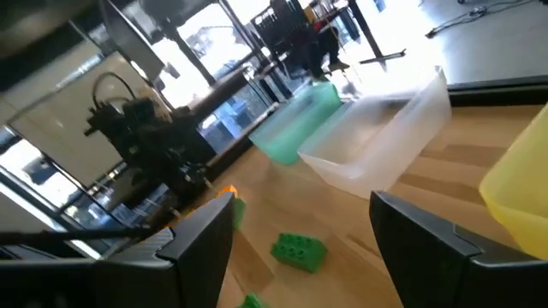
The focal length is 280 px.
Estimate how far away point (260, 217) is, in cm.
45.4
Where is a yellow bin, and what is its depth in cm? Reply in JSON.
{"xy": [515, 183], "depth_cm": 19.1}
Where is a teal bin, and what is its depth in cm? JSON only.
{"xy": [278, 144], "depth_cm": 51.4}
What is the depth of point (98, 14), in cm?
279.7
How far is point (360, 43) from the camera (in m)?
3.57
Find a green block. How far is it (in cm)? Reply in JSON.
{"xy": [300, 251], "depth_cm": 30.7}
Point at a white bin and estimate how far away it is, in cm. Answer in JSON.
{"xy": [395, 119], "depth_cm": 30.7}
